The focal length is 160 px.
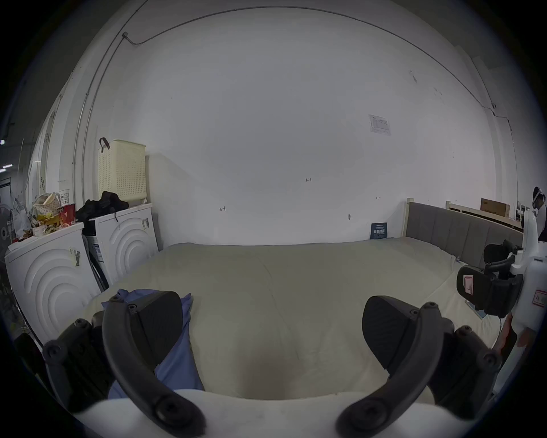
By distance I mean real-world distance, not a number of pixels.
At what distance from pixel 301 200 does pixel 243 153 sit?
0.55 metres

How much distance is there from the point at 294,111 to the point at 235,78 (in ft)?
1.87

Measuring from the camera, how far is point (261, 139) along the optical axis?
42.29 inches

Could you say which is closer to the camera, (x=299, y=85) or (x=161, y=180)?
(x=299, y=85)

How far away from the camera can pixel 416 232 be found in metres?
0.99

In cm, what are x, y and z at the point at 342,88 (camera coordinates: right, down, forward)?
(55.9, -107.6, 96.2)

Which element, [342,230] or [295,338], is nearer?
[295,338]

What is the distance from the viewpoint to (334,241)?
1221mm

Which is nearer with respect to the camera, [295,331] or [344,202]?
[295,331]

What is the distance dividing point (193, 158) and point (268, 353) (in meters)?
1.28

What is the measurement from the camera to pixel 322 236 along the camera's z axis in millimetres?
1212

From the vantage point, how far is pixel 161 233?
1.22 metres

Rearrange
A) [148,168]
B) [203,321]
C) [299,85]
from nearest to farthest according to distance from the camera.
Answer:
1. [203,321]
2. [299,85]
3. [148,168]

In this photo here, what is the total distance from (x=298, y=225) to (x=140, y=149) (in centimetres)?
141.1

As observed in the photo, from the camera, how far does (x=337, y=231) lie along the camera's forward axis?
120.8 centimetres

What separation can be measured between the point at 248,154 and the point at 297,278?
2.899 ft

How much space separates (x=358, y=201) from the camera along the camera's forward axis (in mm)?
1164

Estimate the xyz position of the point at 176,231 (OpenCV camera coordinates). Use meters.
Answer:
(-0.823, 0.102, 1.213)

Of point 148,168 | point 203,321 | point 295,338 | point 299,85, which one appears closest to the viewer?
point 295,338

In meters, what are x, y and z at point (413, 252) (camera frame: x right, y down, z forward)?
(0.921, 0.219, 0.792)

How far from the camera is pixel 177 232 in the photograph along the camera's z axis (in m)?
1.22

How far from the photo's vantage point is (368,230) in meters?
1.21

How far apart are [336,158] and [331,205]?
353mm
